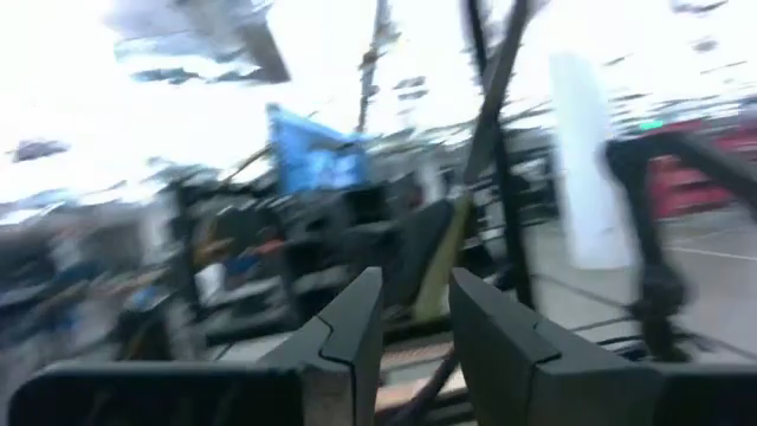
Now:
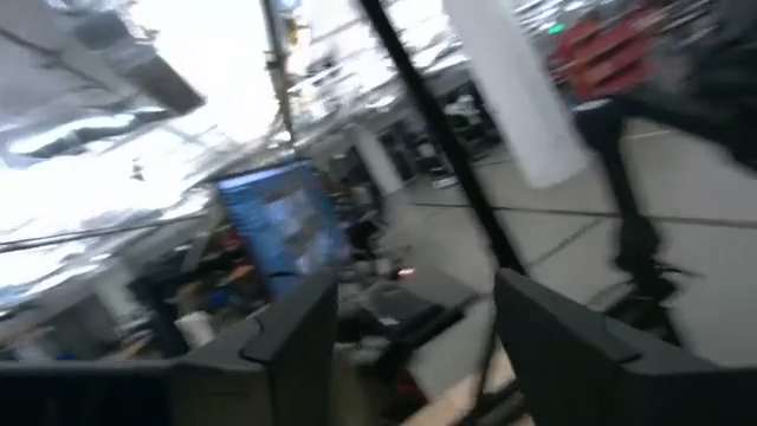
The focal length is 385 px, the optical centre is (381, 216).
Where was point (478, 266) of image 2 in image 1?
hidden
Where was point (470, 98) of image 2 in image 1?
[539, 163]
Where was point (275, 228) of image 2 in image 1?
[309, 172]
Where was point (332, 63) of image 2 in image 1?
[425, 83]
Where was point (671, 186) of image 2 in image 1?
[725, 312]
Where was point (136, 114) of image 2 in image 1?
[233, 68]
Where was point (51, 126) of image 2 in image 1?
[162, 54]
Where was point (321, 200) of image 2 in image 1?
[362, 178]
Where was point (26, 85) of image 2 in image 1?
[156, 15]
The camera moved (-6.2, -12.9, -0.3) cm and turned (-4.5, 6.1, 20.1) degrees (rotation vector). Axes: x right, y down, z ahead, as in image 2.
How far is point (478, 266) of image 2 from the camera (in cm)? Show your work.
Match in image 1: hidden, so can't triangulate
Depth ≈ 355.2 cm
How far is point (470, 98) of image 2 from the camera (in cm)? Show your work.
Match in image 1: (539, 163)
Lens distortion: small
With the camera's turn undone = (539, 163) rotated by (4.5, -6.1, -20.1) degrees = (464, 91)
Parallax in y = 91 − 98 = -7 px, too small to triangulate
Depth ≈ 506.7 cm
